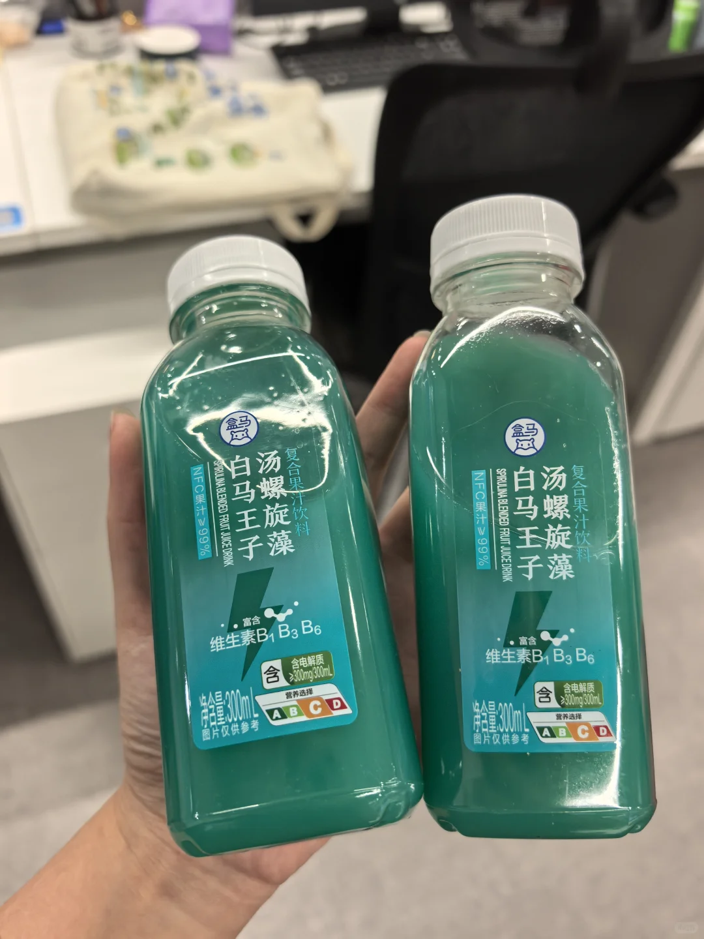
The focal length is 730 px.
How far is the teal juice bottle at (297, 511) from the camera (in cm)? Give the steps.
Edges: (212, 238), (305, 839)
Real span: about 16.1 cm
Apparent span = sqrt((305 - 212)^2 + (839 - 238)^2) = 608 px
Depth = focal length * real span / apparent span = 730 * 16.1 / 608 = 19.3 cm
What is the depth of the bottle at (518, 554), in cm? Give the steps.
Edges: (510, 194), (543, 837)
Real span: about 17.2 cm
Apparent span = sqrt((543 - 510)^2 + (837 - 194)^2) = 644 px
Depth = focal length * real span / apparent span = 730 * 17.2 / 644 = 19.5 cm
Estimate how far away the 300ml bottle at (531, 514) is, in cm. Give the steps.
Edges: (511, 195), (539, 837)
Real span: about 17.2 cm
Apparent span = sqrt((539 - 511)^2 + (837 - 195)^2) = 643 px
Depth = focal length * real span / apparent span = 730 * 17.2 / 643 = 19.5 cm
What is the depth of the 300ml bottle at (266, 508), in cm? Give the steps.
Edges: (200, 243), (297, 842)
Real span: about 16.1 cm
Apparent span = sqrt((297 - 200)^2 + (842 - 243)^2) = 607 px
Depth = focal length * real span / apparent span = 730 * 16.1 / 607 = 19.4 cm
